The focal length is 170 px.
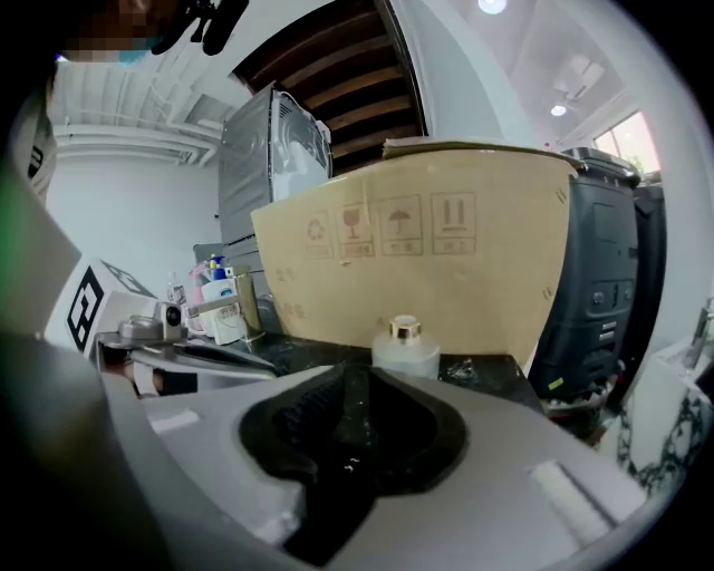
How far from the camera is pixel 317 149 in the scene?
2.756ft

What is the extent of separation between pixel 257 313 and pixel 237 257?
2.076 ft

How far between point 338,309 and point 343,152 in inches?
74.81

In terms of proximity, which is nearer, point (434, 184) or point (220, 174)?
point (434, 184)

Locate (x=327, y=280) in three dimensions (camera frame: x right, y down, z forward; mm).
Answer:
(-50, -4, 262)

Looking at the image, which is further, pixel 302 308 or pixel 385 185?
pixel 302 308

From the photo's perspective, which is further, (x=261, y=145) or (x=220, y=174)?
(x=220, y=174)

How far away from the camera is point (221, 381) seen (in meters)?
0.075

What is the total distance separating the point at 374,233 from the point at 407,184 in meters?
0.071

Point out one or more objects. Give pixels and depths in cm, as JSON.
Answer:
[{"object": "bottle", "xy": [404, 349], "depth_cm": 14.3}]

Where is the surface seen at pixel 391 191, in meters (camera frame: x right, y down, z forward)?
(0.037, -0.108, 0.181)

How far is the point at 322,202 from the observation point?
0.716ft

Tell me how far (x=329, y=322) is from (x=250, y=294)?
0.198 metres

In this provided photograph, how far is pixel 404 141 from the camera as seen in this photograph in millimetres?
151

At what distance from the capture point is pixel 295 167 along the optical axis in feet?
2.275

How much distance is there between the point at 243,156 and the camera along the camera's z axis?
631 millimetres

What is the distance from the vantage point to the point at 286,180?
2.138 ft

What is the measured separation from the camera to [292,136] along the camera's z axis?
2.204 feet
